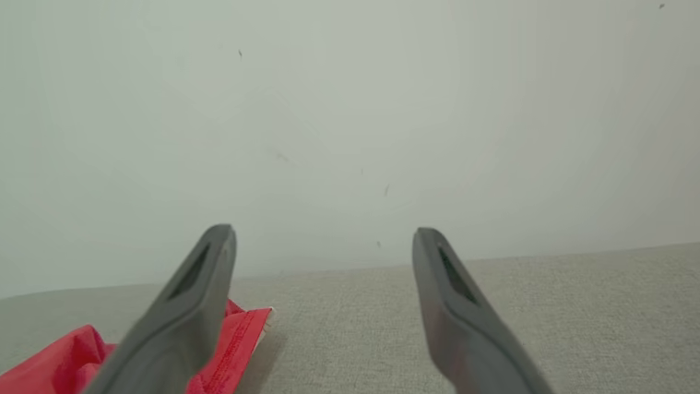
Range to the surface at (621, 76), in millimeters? 593 millimeters
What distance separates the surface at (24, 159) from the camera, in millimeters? 786 millimeters
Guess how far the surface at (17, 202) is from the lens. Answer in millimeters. 826 millimeters
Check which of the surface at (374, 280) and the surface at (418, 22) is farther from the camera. the surface at (418, 22)
